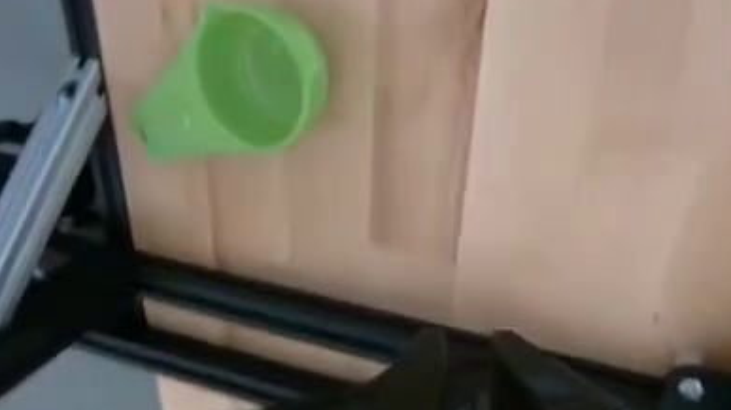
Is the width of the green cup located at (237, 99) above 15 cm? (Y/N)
N
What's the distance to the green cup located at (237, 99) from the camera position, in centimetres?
27.2
